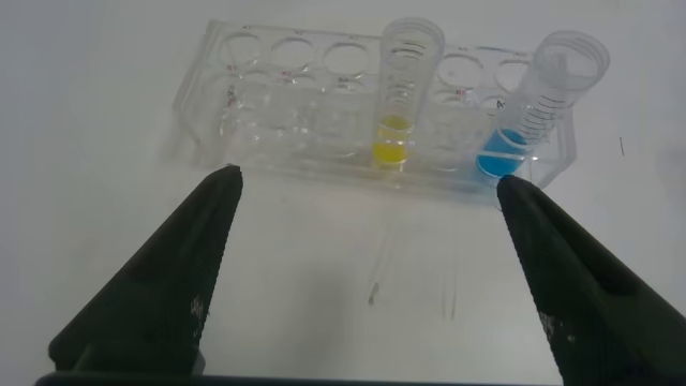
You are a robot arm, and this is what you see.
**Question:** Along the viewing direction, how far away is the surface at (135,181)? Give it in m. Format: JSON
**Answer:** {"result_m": 0.273}

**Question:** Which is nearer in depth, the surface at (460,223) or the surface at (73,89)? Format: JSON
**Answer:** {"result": "surface at (460,223)"}

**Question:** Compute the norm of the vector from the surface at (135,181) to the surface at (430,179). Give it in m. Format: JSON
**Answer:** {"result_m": 0.230}

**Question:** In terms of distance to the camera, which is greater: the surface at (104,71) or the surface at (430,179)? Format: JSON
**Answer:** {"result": "surface at (104,71)"}

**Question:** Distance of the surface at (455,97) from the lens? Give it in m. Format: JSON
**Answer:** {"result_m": 0.297}

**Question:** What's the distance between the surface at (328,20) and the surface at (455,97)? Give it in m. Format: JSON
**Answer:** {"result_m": 0.147}

